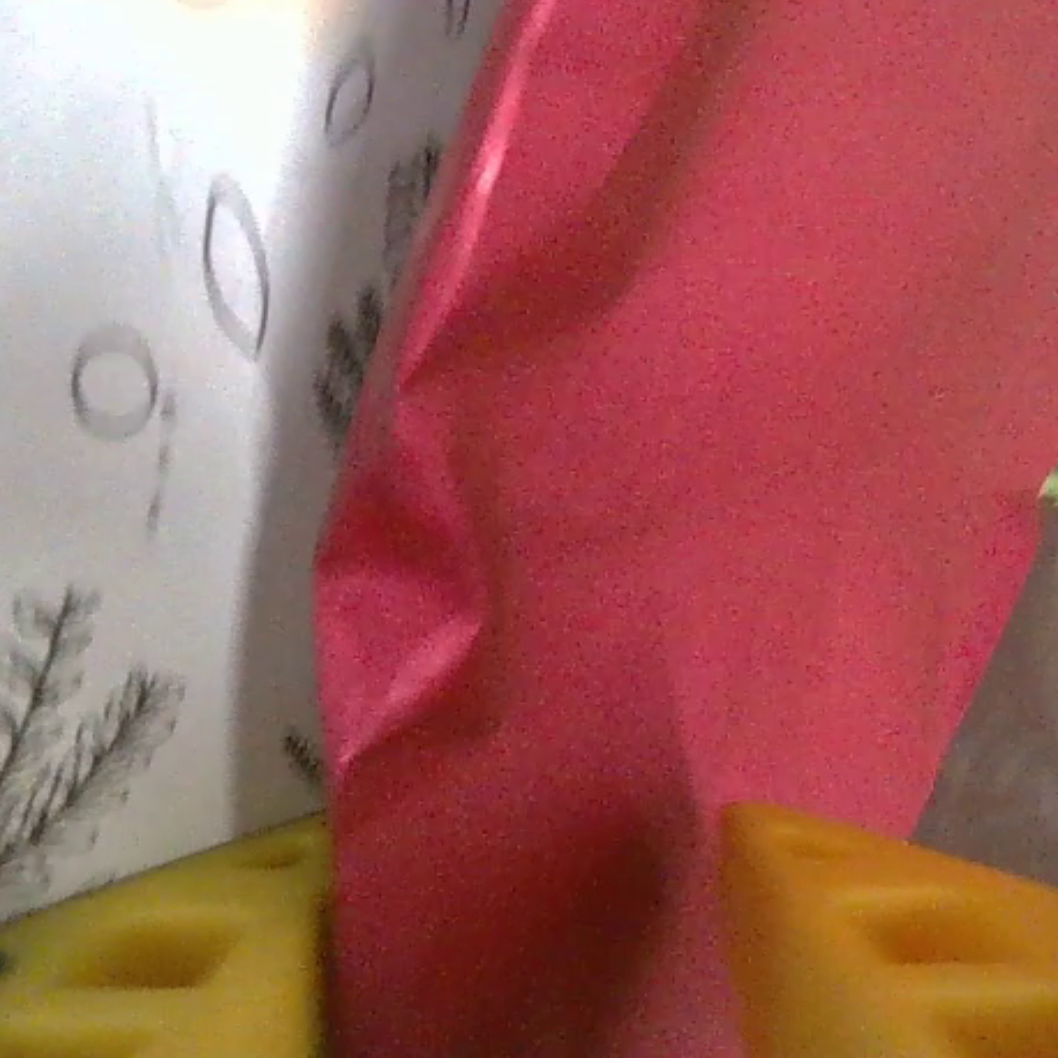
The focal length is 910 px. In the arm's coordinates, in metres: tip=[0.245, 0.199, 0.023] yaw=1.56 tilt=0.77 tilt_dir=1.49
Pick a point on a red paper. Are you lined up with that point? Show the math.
Red paper: pixel (788, 259)
Going straight down, the gripper lands at: (547, 846)
Error right in the image ≈ 0.041 m
Error up in the image ≈ 0.052 m
Image right, in the arm's axes = (cos(yaw), sin(yaw)) = (cos(1.56), sin(1.56)) = (0.011, 1.000)
Image up, in the arm's axes = (-sin(yaw), cos(yaw)) = (-1.000, 0.011)
Move = error right × image right + error up × image up = 0.041 × (0.011, 1.000) + 0.052 × (-1.000, 0.011) = (-0.052, 0.042) m
Goal = tip + move = (0.245, 0.199) + (-0.052, 0.042) = (0.193, 0.241) m
Distance to move = √((-0.052)² + 0.042²) = 0.067 m
Lined up (within 0.02 m)? 0.067 ≥ 0.02, so no
